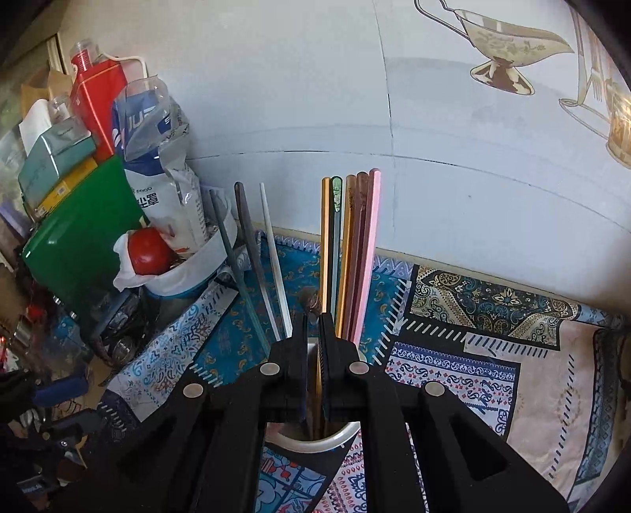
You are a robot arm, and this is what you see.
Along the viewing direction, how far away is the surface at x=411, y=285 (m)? 0.307 meters.
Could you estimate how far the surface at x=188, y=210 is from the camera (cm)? 26.1 centimeters.
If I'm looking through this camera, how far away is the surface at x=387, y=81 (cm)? 15.5 centimeters.
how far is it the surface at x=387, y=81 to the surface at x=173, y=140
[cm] 21.7 centimeters.
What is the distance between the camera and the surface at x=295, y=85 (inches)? 7.7 inches.
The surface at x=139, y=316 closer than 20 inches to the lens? Yes.
